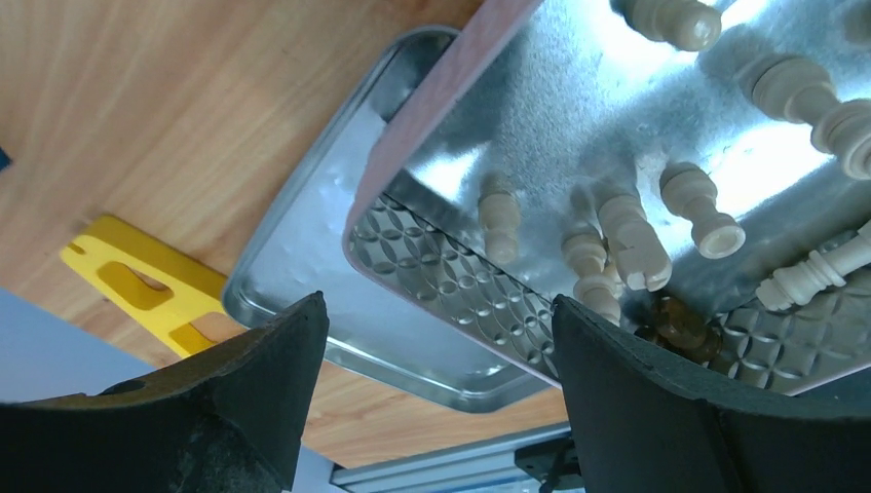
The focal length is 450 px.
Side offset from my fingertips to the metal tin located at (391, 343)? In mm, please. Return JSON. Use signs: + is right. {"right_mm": -30}
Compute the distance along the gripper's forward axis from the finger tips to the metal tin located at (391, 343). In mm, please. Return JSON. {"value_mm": 47}
